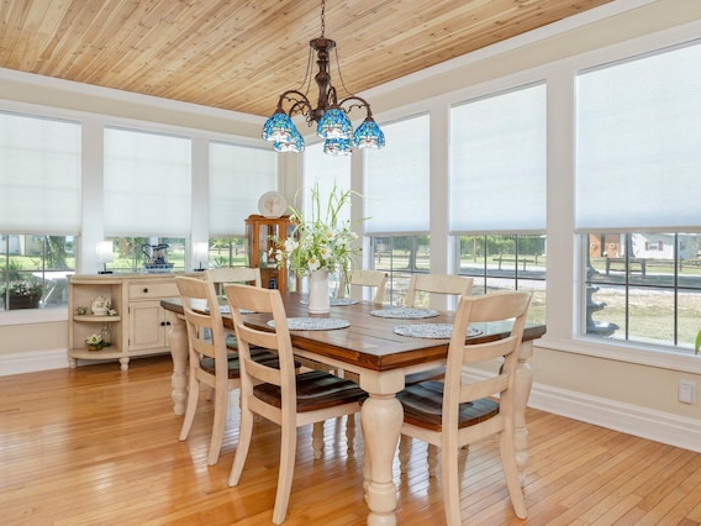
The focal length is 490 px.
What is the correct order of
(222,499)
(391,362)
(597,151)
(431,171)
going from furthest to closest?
(431,171) > (597,151) > (222,499) > (391,362)

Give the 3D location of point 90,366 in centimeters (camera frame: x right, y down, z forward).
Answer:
(-259, 103, 488)

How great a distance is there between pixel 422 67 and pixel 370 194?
4.58 ft

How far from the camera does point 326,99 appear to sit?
9.44 ft

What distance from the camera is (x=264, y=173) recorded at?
6314mm

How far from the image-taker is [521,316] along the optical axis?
6.90 feet

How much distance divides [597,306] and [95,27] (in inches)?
165

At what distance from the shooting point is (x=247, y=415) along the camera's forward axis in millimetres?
2423

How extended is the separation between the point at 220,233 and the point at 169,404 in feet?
8.69

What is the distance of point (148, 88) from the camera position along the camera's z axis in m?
5.07

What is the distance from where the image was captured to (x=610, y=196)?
333 centimetres

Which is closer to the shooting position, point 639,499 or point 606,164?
point 639,499

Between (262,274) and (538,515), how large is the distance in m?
4.18

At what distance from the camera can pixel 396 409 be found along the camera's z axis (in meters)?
1.91

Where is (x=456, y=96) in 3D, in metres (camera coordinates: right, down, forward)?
(0.93, -1.46, 4.29)

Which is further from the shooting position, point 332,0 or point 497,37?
point 497,37

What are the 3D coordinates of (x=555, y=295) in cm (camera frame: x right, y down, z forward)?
(153, 24, 362)

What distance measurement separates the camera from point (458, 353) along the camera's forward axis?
188cm

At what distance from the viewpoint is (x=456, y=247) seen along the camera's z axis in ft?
14.5

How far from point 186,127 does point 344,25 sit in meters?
2.76

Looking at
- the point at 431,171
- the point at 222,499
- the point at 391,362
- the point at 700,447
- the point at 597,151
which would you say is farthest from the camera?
the point at 431,171

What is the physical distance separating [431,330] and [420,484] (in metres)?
0.82

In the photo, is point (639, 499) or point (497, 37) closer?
point (639, 499)
